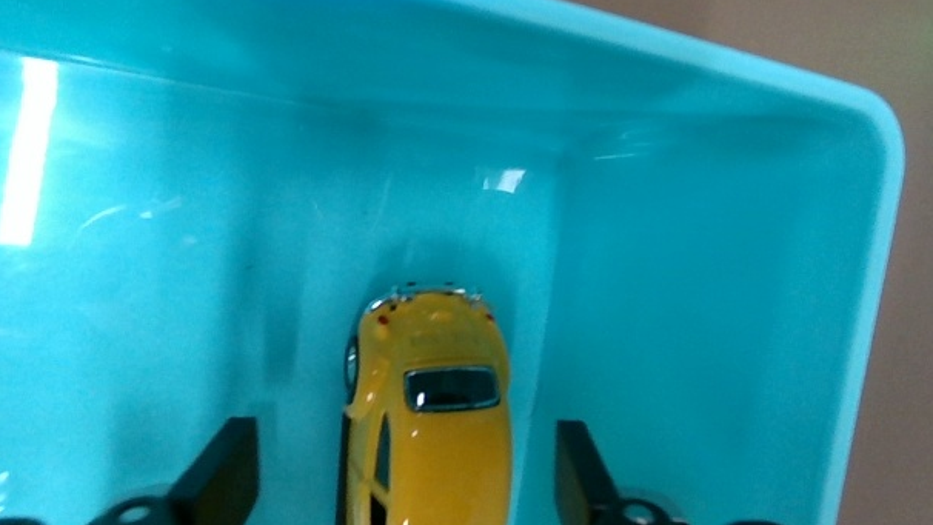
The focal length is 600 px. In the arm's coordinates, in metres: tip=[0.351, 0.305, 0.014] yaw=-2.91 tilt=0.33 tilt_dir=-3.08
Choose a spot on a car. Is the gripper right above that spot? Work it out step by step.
Car: pixel (425, 476)
Going straight down, the gripper lands at: (407, 440)
Gap right in the image ≈ 0.000 m
Gap up in the image ≈ 0.000 m
Image right, in the arm's axes = (cos(yaw), sin(yaw)) = (cos(-2.91), sin(-2.91)) = (-0.973, -0.230)
Image up, in the arm's axes = (-sin(yaw), cos(yaw)) = (0.230, -0.973)
Move = gap right · image right + gap up · image up = 0.000 · (-0.973, -0.230) + 0.000 · (0.230, -0.973) = (0.000, 0.000) m
Goal = tip + move = (0.351, 0.305) + (0.000, 0.000) = (0.351, 0.305) m
Length of the move = √(0.000² + 0.000²) = 0.000 m
Lined up (within 0.02 m)? 0.000 < 0.02, so yes
